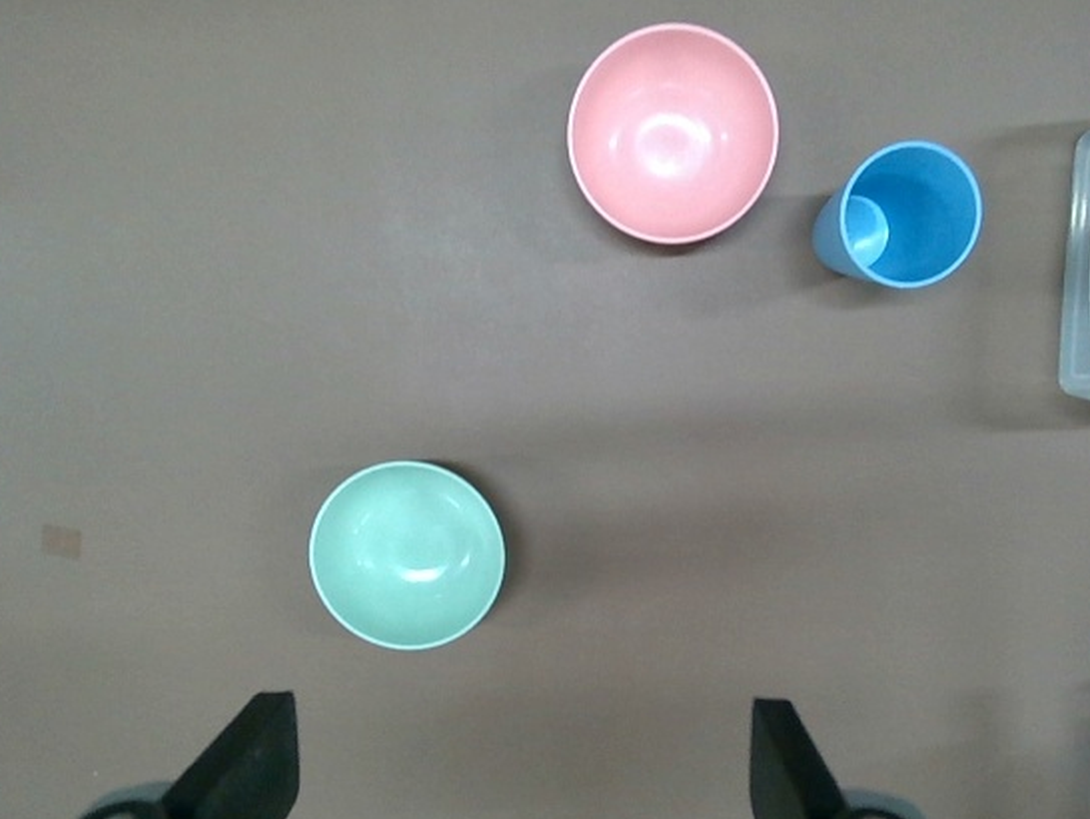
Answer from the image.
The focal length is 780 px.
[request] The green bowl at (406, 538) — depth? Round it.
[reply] ~58 cm
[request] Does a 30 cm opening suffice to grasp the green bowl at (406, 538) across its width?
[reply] Yes
